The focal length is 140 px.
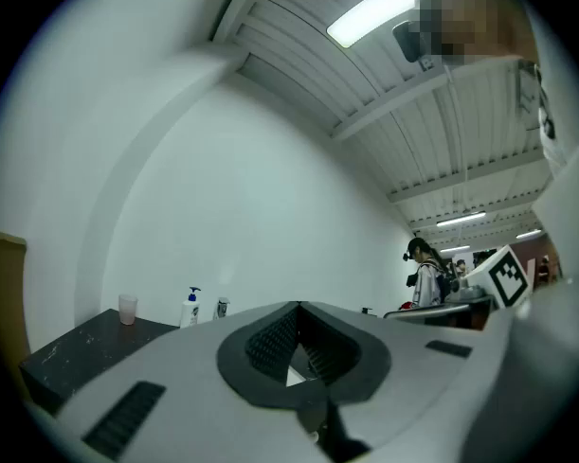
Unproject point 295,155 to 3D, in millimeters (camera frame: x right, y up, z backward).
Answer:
(43, 622, -1088)

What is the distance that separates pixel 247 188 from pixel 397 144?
2127 millimetres

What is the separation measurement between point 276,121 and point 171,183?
3.132ft

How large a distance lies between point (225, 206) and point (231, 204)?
1.58 inches

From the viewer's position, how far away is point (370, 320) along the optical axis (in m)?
0.064

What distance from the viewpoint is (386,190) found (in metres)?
2.456

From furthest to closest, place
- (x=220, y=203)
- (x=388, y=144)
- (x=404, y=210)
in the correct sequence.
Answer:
(x=404, y=210) > (x=388, y=144) > (x=220, y=203)

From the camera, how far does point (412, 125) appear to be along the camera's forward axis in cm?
118.5

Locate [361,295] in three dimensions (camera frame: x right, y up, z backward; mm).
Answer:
(737, -671, -1308)

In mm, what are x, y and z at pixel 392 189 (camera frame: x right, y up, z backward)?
(2052, 832, -2400)

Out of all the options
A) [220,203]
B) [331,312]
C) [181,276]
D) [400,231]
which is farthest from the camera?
[400,231]

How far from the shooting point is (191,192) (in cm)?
63.2

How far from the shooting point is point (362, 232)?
1.494 metres

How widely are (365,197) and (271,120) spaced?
1.433 metres

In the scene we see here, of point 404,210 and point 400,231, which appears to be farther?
point 404,210

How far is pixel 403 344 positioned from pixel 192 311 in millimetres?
658

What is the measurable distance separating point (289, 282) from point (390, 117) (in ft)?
6.949

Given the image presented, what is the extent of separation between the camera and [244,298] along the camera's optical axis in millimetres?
697

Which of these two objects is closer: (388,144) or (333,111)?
(333,111)

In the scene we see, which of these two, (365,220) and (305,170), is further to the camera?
(365,220)

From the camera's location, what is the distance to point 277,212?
0.902 metres

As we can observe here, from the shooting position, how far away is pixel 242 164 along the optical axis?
0.811 meters

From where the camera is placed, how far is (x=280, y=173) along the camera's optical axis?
967 millimetres
